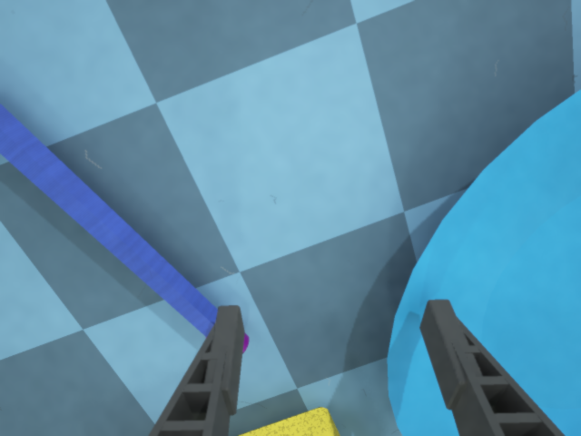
how far is the pencil seen at (103, 222) off the gripper centerline, left or right? Tell me briefly. -> Estimate: 66 mm left.
Right or left: which way to slide the gripper toward the spot at pixel (474, 319)? Answer in a sentence. -> I'm going with right.
fingertips—the spot at pixel (313, 39) distance? Tell me briefly. -> Close to 81 mm.
Would the gripper have to move left or right to meet the spot at pixel (36, 153)? Answer in a sentence. -> Pretty sure it's left.
How far must the jaws travel forward to reach the level of the pencil seen at (103, 222)? Tell me briefly. -> 11 mm or so.
